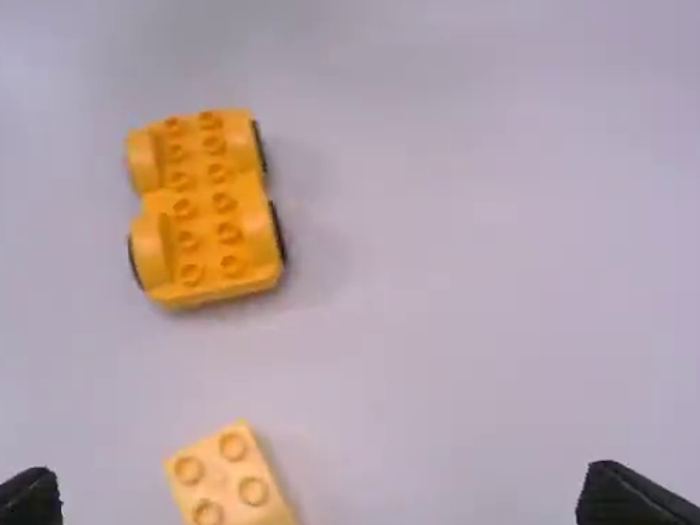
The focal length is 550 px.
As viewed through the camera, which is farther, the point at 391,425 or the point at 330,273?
the point at 330,273

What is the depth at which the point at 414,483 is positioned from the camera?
0.192 meters

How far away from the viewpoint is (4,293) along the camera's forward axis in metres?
0.232

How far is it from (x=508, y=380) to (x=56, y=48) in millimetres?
307

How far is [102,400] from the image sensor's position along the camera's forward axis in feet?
0.682

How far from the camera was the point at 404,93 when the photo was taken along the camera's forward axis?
29.1cm

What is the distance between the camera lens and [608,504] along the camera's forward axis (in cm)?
8.6

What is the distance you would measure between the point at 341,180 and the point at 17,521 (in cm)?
20.7

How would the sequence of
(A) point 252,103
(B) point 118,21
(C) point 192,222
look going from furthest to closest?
1. (B) point 118,21
2. (A) point 252,103
3. (C) point 192,222

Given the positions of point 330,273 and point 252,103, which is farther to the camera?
point 252,103

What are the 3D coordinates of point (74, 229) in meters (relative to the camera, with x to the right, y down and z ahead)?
(-0.129, -0.016, 0.250)

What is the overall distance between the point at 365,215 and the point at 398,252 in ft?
0.082

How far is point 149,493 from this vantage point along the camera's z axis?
0.190 meters

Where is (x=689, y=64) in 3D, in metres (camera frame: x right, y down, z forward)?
(0.178, -0.103, 0.301)

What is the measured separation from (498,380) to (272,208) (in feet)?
0.370

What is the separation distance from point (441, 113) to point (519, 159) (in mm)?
46

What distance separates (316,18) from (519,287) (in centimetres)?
19.8

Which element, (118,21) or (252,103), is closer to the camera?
(252,103)

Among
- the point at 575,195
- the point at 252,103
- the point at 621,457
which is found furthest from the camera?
the point at 252,103

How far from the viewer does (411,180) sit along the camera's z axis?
26.2cm

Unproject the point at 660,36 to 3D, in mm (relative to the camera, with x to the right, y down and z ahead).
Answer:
(168, -122, 312)

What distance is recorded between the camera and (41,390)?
0.688 feet

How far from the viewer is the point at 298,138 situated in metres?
0.277
